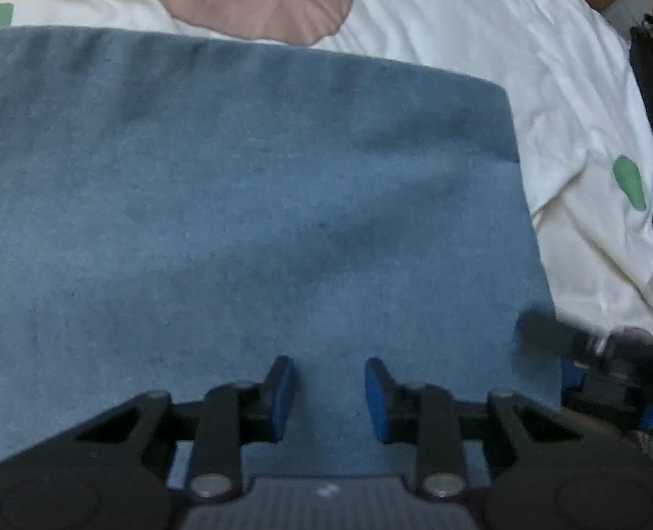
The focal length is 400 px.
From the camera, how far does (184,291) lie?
0.525 ft

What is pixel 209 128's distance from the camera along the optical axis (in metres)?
0.18

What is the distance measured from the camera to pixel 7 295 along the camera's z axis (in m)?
0.13

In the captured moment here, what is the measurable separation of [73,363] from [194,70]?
15.3 cm

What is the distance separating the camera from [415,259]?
0.20 meters

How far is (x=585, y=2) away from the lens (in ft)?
1.12

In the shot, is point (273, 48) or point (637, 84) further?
point (637, 84)

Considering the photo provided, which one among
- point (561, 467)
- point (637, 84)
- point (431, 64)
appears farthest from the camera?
point (637, 84)

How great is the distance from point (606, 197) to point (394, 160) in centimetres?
21.0

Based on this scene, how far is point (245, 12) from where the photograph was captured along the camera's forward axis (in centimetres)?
22.6

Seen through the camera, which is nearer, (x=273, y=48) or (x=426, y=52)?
(x=273, y=48)

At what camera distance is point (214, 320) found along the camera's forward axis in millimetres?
161

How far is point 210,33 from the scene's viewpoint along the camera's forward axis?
21.5 cm

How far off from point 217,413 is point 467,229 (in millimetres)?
178

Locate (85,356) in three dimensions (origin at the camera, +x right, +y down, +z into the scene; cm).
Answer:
(-10.1, 3.8, 13.9)

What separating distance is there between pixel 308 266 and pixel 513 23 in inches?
12.87

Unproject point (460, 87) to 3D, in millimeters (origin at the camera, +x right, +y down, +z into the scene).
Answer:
(86, -115, 226)

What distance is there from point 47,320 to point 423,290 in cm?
18.0

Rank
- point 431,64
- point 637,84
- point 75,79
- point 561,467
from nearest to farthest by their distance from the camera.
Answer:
point 561,467 < point 75,79 < point 431,64 < point 637,84

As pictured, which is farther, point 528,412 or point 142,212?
point 142,212

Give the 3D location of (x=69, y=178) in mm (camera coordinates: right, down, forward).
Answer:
(-125, -42, 158)

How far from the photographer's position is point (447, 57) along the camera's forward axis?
263 millimetres

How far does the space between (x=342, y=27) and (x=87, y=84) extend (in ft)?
0.57
